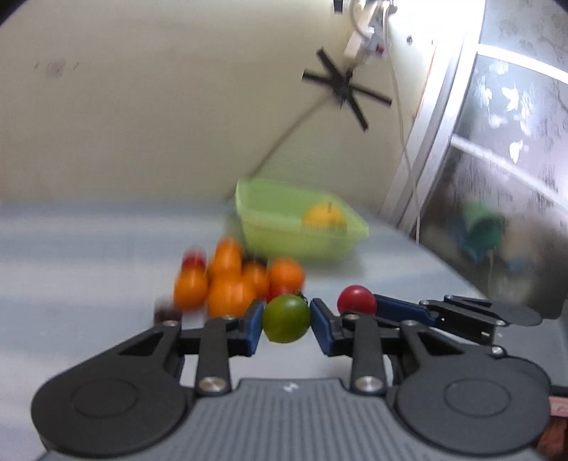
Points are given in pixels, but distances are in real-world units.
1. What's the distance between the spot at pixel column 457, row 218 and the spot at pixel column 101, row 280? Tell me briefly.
Best guess: 679 mm.
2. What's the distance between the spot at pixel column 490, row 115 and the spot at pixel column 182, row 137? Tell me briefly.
Best guess: 636 mm.
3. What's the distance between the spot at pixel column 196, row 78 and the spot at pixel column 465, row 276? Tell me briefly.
Best guess: 683 mm.
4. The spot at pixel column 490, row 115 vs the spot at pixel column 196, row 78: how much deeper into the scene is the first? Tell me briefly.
Looks like 100 mm.
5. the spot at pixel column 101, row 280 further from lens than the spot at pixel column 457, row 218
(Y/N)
N
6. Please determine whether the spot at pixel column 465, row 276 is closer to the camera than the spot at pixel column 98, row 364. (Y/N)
N
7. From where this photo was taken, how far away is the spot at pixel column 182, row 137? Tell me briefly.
Roughly 362 mm.
